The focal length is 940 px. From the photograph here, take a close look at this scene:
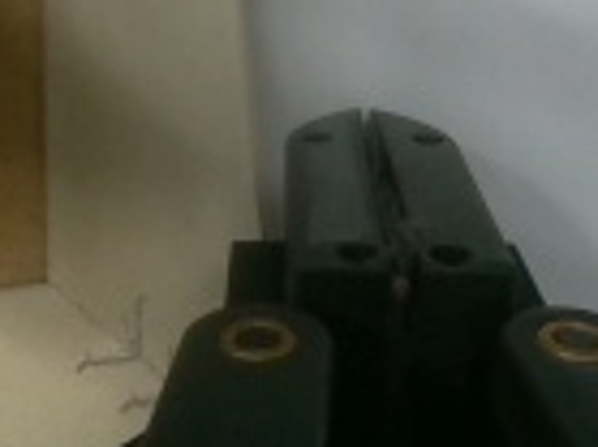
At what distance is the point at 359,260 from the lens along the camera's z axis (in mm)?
81

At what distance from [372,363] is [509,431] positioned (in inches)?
0.52

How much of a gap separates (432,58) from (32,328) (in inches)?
2.48

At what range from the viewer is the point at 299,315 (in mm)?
77

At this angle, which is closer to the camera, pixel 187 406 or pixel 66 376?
pixel 187 406

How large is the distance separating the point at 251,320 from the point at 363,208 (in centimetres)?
1.7

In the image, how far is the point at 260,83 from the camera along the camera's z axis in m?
0.113

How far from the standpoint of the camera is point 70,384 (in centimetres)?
11.4

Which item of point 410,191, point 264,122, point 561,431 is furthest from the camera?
point 264,122

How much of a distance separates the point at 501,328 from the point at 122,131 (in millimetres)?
62

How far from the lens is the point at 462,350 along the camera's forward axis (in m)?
0.079

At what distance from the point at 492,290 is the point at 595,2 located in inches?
2.46

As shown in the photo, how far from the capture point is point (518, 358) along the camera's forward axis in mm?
72

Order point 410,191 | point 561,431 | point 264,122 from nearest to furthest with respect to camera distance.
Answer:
point 561,431
point 410,191
point 264,122

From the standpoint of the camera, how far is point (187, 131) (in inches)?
4.57

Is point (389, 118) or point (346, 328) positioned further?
point (389, 118)

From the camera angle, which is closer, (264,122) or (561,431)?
(561,431)

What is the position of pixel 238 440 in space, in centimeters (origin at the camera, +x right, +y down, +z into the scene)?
(-0.4, 1.4, 6.3)

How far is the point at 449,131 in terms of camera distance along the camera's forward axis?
120 millimetres

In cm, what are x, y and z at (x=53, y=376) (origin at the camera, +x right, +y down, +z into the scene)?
(-3.0, 1.9, 11.6)

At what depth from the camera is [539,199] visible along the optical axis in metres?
0.116

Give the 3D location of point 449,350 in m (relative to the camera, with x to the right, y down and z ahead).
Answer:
(0.012, 0.010, 0.079)

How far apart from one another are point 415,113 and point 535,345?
54 mm
